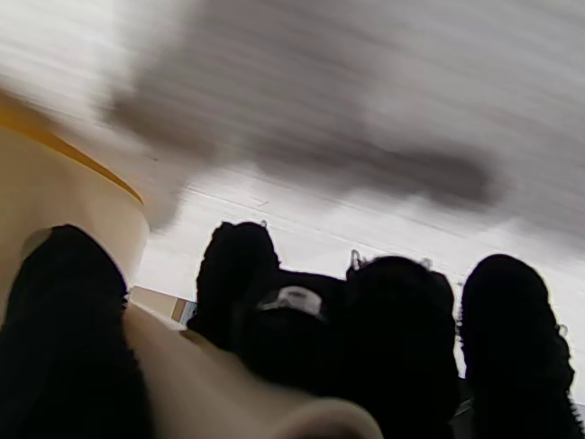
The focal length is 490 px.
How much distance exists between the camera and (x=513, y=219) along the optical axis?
114mm

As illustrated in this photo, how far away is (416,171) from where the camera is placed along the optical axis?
0.345 ft

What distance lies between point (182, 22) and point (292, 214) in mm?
88

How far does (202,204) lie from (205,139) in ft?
0.198

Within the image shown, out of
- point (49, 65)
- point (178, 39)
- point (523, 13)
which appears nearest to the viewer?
point (523, 13)

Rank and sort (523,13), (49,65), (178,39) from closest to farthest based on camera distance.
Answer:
1. (523,13)
2. (178,39)
3. (49,65)

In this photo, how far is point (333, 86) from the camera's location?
84 mm

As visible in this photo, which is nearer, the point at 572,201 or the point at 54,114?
the point at 572,201

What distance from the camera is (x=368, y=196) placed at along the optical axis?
12.7 cm

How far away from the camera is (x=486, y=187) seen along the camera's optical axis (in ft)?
0.338

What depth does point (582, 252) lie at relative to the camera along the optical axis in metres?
0.121

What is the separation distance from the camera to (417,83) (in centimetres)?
7.6

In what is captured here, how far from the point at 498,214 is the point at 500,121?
4.0cm

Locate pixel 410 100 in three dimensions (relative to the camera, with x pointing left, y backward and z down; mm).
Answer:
(-20, -81, -20)

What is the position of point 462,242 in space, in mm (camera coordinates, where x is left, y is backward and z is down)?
(-50, -140, 7)

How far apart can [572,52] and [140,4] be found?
0.063 metres

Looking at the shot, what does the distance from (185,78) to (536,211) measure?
79 mm

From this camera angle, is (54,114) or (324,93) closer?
(324,93)

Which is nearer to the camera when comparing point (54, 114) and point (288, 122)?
point (288, 122)

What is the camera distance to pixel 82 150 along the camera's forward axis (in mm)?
152

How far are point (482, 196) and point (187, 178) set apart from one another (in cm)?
9.1

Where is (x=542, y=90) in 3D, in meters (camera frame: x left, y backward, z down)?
(-0.036, -0.068, -0.018)

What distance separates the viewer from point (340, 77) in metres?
0.081
